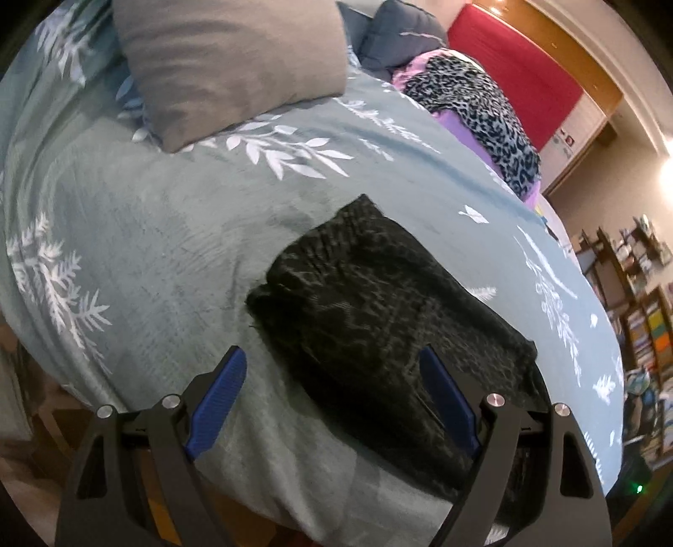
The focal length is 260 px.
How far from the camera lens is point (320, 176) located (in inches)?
10.67

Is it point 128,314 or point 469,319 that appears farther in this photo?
point 469,319

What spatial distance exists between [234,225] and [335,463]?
17.8 cm

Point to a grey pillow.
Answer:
(227, 63)

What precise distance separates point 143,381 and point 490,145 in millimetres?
1114

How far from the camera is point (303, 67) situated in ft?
0.962

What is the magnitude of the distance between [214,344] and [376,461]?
0.399 feet

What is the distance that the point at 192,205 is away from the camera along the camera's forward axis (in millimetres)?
171

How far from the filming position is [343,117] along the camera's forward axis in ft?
1.242

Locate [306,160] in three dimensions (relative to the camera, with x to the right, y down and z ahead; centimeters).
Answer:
(-3.1, -13.5, 27.6)

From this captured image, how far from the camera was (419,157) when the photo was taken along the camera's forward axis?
16.22 inches

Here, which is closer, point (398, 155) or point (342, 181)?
point (342, 181)

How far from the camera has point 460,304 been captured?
0.218m

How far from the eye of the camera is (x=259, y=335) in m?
0.147

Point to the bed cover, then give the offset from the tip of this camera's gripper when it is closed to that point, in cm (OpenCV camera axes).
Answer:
(168, 236), offset (-11.0, -6.3, 1.7)

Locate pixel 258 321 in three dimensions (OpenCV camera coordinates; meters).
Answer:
(-0.046, 0.026, 0.152)

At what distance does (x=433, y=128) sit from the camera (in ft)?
1.762

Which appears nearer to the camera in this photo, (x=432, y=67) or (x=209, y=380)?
(x=209, y=380)

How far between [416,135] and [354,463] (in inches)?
22.79
